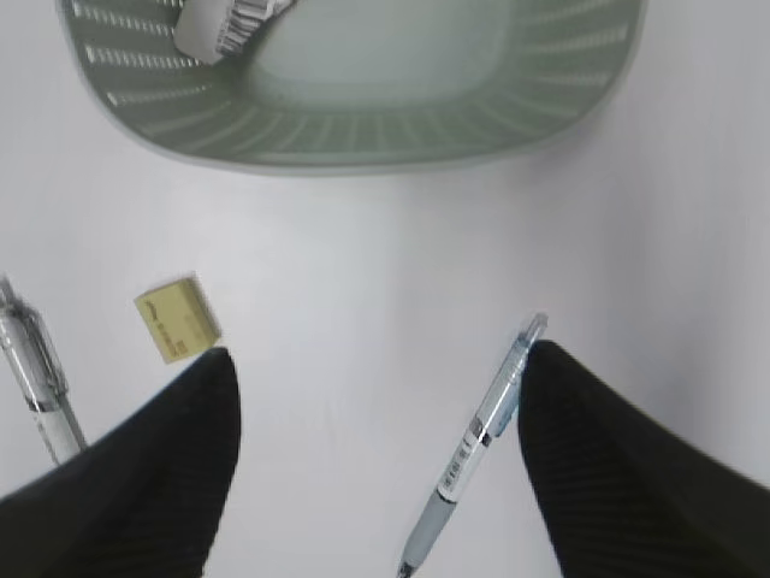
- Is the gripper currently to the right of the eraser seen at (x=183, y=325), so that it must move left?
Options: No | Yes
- Yes
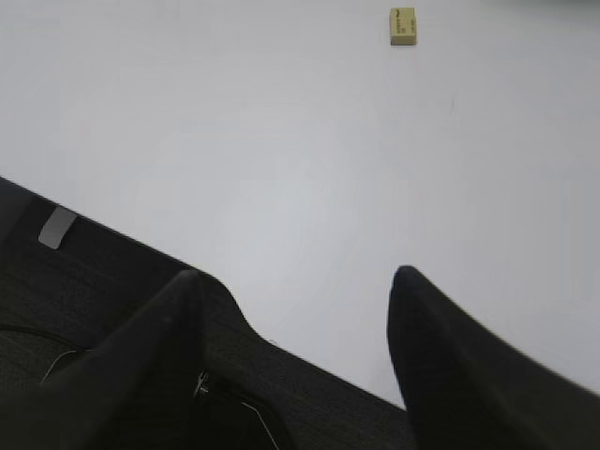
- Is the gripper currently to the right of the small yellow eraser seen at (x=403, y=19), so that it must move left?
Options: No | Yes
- No
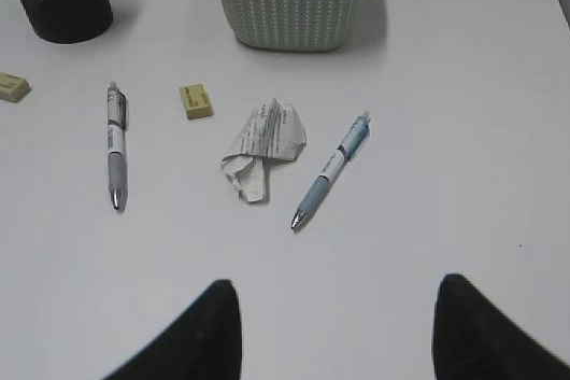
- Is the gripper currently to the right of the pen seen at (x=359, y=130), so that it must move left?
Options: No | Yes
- No
